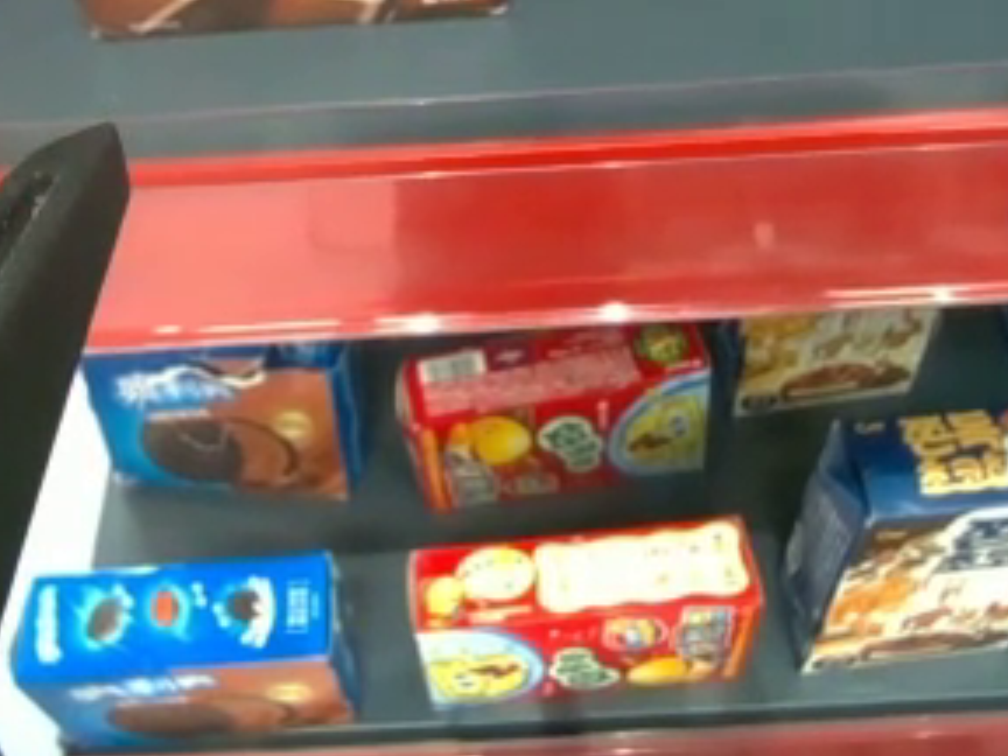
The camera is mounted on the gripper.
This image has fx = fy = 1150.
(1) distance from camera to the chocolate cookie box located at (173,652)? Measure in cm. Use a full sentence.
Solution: From where the picture was taken, the chocolate cookie box located at (173,652) is about 44.8 cm away.
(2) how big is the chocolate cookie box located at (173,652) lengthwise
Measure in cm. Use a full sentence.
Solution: Measured end to end, the chocolate cookie box located at (173,652) is approximately 13.1 cm.
